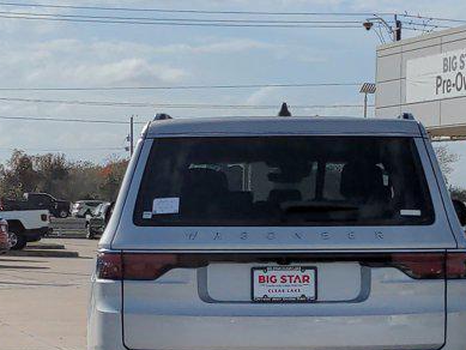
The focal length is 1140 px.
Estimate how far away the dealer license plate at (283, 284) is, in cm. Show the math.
Endpoints: (251, 283), (316, 283)
Physical size ≈ 30.9 cm
Size in the image = 316 − 251 = 65 px
Distance from the camera = focal length × physical size ÷ size in the image = 1140 × 30.9 ÷ 65 = 541.9 cm
